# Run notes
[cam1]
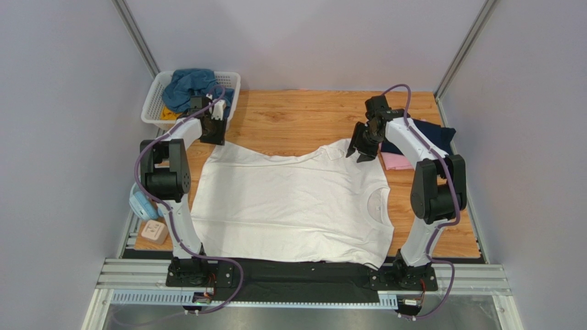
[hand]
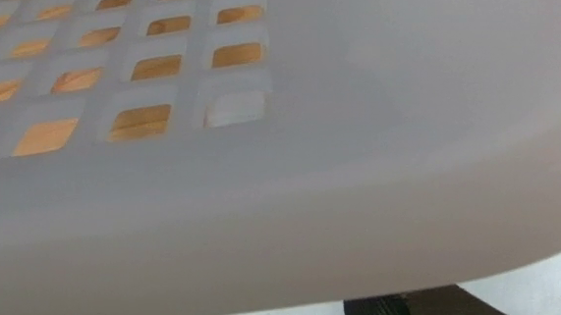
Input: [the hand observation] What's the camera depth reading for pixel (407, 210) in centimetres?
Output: 5.6 centimeters
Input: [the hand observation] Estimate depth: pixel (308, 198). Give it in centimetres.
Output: 5.7 centimeters
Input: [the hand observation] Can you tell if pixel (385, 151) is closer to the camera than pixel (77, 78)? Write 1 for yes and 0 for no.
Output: 1
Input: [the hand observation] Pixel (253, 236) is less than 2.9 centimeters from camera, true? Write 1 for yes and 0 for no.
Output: 0
